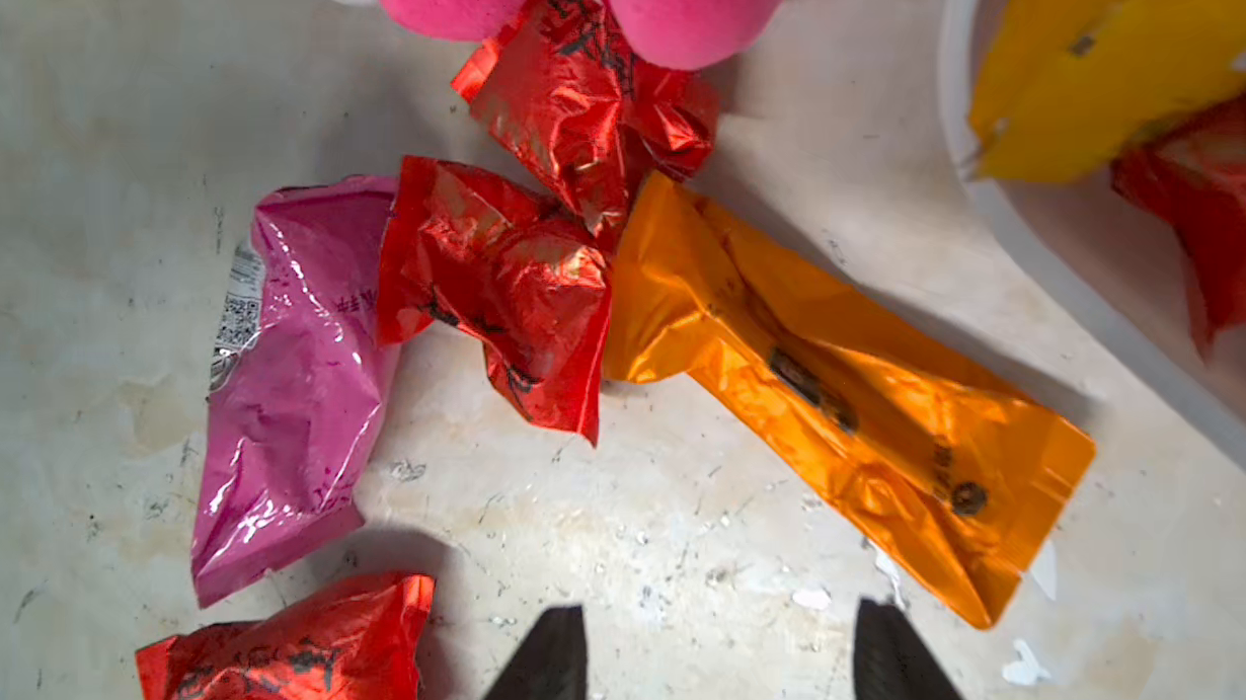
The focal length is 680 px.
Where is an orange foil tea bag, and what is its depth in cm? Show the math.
Position in the image: (922, 446)
Opposite edges: (614, 268), (1045, 539)
Span in pixels = √((1045 - 614)² + (539 - 268)²) = 509 px
Real span ≈ 12.6 cm
Depth = focal length · real span / span in pixels = 680 · 12.6 / 509 = 16.8 cm
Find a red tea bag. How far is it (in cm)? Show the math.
Position in the image: (489, 264)
Opposite edges: (380, 266), (608, 324)
Span in pixels = √((608 - 380)² + (324 - 266)²) = 235 px
Real span ≈ 6.5 cm
Depth = focal length · real span / span in pixels = 680 · 6.5 / 235 = 18.8 cm
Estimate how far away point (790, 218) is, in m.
0.202
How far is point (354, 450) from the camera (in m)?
0.199
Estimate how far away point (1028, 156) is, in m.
0.121
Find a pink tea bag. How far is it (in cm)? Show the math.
Position in the image: (300, 375)
Opposite edges: (280, 567), (325, 187)
Span in pixels = √((325 - 280)² + (567 - 187)²) = 383 px
Real span ≈ 11.5 cm
Depth = focal length · real span / span in pixels = 680 · 11.5 / 383 = 20.4 cm
